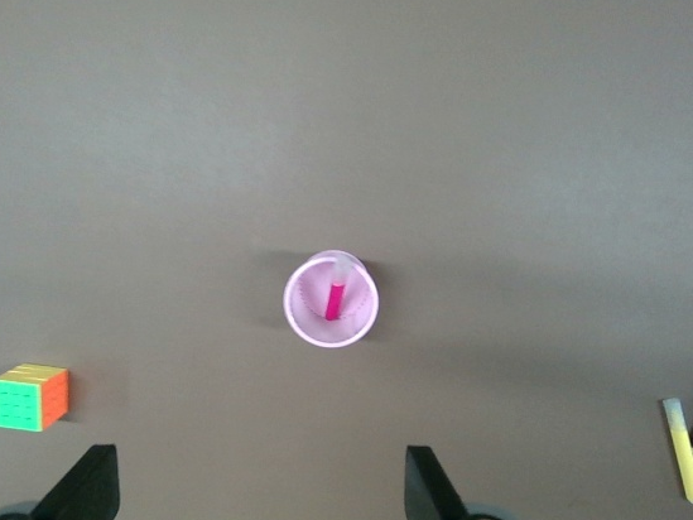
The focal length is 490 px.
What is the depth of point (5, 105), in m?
0.570
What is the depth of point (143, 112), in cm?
55.5
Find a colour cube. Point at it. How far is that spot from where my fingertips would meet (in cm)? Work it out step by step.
Where the fingertips would meet: pixel (262, 476), depth ≈ 16.4 cm
Colour cube: pixel (30, 398), depth ≈ 57.2 cm
Ahead = object depth - fingertip depth = 57.2 - 16.4 = 40.8 cm
Right of the fingertips ≈ -29.8 cm
Down from the fingertips ≈ 6.3 cm
Total distance = sqrt(ahead^2 + right^2 + down^2) = sqrt(40.8^2 + (-29.8)^2 + 6.3^2) = 50.9 cm
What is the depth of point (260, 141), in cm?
54.6
